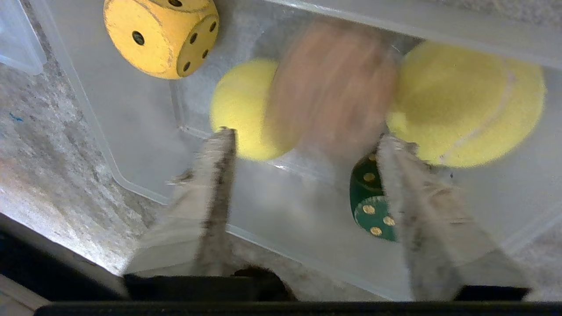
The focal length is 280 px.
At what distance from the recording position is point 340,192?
0.258 metres

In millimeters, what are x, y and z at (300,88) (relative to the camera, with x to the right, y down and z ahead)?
(10, -40, 157)

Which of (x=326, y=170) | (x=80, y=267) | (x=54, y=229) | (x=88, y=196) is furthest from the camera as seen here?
(x=80, y=267)

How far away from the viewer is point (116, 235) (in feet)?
1.936

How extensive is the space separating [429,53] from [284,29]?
9.3 cm

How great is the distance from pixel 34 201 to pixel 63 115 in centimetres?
46.7

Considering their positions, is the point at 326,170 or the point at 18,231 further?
the point at 18,231

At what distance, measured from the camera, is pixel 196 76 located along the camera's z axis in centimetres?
24.6

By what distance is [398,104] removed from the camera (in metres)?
0.155

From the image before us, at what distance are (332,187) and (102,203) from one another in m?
0.452

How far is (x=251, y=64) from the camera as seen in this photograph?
0.188 m

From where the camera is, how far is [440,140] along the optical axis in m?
0.149

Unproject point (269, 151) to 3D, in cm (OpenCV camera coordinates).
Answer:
(-0.8, -0.6, 19.0)

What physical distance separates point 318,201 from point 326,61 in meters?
0.153

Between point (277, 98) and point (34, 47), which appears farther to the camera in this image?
point (34, 47)

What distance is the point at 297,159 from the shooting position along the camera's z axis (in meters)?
0.258

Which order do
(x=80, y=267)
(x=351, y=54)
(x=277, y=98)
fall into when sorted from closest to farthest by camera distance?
(x=351, y=54) → (x=277, y=98) → (x=80, y=267)

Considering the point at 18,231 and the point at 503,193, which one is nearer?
the point at 503,193

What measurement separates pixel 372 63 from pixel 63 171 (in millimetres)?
566

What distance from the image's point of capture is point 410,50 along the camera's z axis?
0.528 ft

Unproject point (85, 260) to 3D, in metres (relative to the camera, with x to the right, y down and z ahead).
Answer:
(-0.609, 0.313, 0.871)

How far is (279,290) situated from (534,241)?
30.7 centimetres

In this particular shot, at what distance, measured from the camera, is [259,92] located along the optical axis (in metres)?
0.175
